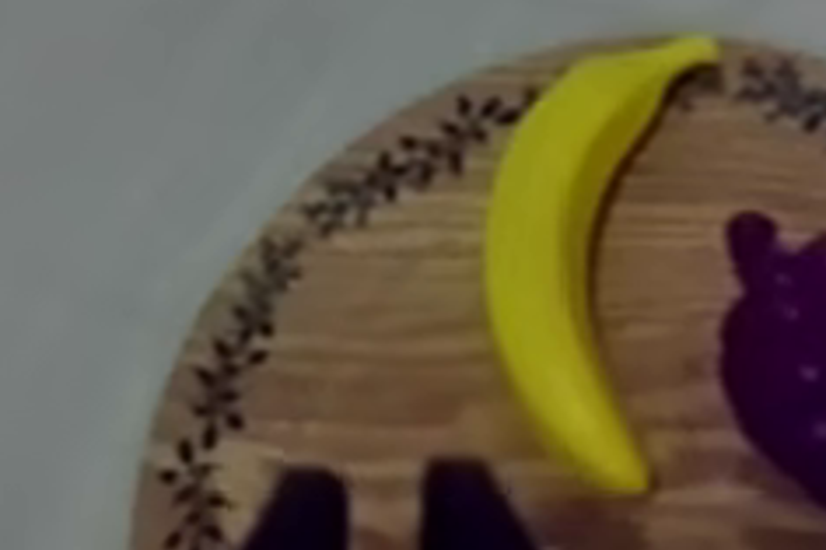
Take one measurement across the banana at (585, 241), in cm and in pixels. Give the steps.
Physical size ≈ 12.7 cm
Opposite edges: (551, 450), (616, 52)
Apparent size = sqrt((616 - 551)^2 + (450 - 52)^2) = 403 px
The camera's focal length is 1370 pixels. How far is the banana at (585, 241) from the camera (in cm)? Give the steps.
Depth = focal length * physical size / apparent size = 1370 * 12.7 / 403 = 43.2 cm
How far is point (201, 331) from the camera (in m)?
0.461
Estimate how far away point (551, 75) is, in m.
0.455
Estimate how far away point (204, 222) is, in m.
0.487
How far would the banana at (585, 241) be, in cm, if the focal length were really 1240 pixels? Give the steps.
Depth = focal length * physical size / apparent size = 1240 * 12.7 / 403 = 39.1 cm
